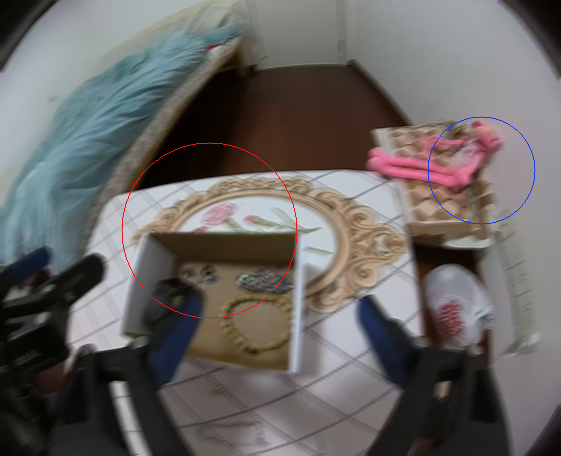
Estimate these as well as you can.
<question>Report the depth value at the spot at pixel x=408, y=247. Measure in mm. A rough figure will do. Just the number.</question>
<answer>244</answer>
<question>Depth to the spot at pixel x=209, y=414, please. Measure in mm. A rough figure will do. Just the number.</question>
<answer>177</answer>
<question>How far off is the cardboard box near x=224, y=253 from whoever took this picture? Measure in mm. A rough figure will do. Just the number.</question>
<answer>241</answer>
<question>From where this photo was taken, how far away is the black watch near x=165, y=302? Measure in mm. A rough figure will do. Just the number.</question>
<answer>197</answer>
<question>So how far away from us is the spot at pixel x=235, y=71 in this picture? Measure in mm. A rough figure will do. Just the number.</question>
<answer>1666</answer>
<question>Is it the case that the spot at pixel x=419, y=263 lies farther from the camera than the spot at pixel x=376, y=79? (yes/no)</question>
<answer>no</answer>
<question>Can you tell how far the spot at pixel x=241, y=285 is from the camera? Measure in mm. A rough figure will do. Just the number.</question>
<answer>245</answer>
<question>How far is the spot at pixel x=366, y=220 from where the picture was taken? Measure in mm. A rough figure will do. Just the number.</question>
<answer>268</answer>
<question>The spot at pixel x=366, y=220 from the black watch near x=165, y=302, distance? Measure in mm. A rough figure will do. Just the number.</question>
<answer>260</answer>
